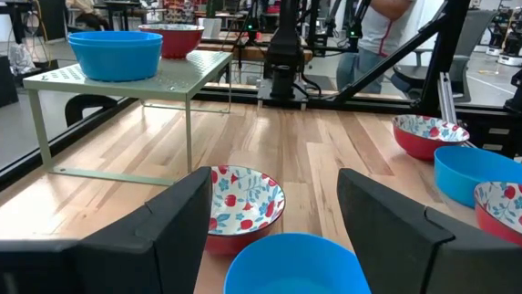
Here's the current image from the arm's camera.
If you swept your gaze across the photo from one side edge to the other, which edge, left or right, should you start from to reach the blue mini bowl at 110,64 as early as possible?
left

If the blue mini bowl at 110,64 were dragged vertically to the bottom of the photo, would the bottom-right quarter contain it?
no

